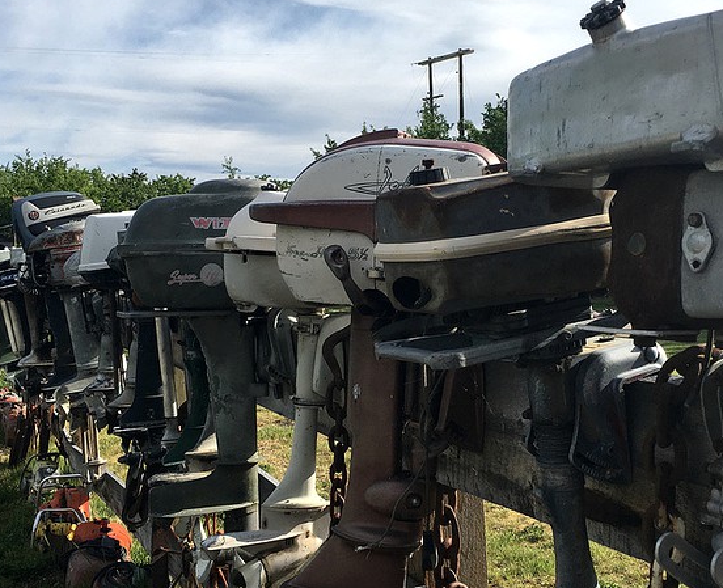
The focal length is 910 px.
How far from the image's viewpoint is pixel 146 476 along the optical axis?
10.9ft

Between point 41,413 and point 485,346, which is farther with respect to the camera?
point 41,413

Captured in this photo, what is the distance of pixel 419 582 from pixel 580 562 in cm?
126

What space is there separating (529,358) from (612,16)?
1.68 ft

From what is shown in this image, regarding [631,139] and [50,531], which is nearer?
[631,139]

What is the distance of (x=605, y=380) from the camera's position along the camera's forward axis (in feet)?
4.12

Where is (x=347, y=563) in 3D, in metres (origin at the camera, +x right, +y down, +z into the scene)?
(-0.03, 0.50, 1.69)

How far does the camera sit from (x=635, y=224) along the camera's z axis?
3.33 feet

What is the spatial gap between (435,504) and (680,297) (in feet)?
2.76

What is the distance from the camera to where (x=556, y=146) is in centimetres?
104

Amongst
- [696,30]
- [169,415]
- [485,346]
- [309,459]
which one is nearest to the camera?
[696,30]

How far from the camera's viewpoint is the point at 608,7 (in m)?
0.96

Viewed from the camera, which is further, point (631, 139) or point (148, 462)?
point (148, 462)

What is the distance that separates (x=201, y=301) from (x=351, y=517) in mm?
1106

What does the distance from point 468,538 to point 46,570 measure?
315 cm

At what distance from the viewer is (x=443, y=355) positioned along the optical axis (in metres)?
1.18

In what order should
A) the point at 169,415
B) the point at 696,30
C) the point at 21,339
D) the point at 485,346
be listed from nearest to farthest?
the point at 696,30 < the point at 485,346 < the point at 169,415 < the point at 21,339

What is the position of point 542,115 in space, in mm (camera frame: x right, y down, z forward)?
(211, -207, 1050)

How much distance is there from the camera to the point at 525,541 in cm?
438

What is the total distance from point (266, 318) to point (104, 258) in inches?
54.7

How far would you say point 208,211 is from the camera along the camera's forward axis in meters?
2.69

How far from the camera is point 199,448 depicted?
2.82m

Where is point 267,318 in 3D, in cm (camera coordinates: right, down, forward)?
(-27, 7, 264)
